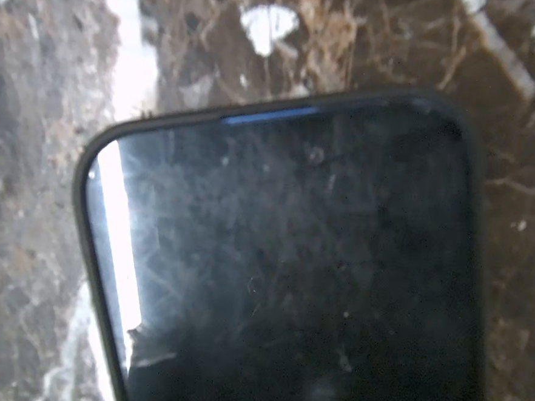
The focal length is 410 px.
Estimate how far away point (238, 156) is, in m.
0.071
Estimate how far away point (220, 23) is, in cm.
7.9
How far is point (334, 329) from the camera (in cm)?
7.6
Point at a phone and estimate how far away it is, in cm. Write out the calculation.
Position in the image: (281, 238)
Edges: (110, 368), (482, 357)
Size in pixels = sqrt((482 - 110)**2 + (368 - 357)**2) = 372 px
True size ~ 7.1 cm
Distance = focal length * true size / size in pixels = 410 * 7.1 / 372 = 7.8 cm
